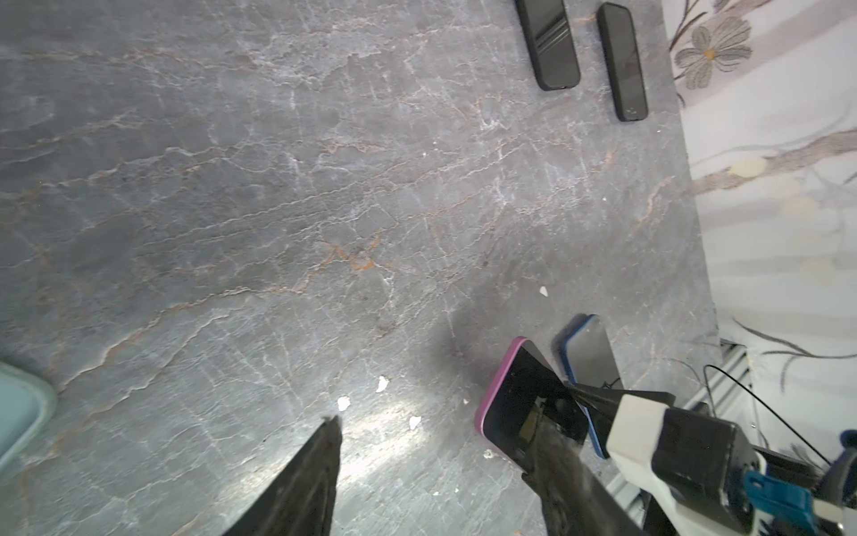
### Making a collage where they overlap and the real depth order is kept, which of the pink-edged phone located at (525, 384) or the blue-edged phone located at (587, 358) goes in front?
the pink-edged phone

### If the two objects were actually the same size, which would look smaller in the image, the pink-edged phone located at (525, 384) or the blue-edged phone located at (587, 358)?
the blue-edged phone

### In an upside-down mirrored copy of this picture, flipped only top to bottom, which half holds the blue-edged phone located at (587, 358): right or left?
right

